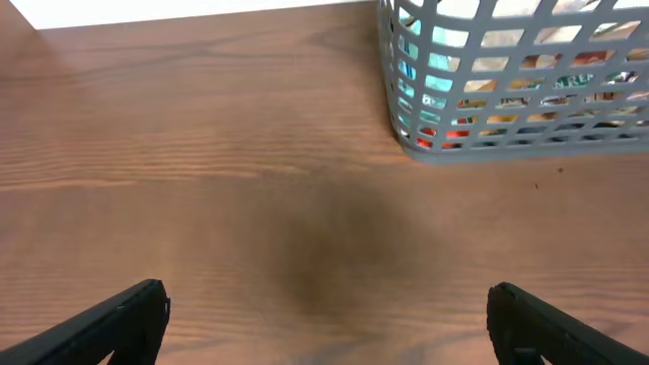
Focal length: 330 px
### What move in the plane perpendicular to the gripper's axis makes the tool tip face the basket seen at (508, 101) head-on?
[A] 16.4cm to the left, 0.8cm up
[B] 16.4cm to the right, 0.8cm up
[B]

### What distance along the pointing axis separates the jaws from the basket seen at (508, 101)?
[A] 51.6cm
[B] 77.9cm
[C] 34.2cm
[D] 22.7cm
[D]

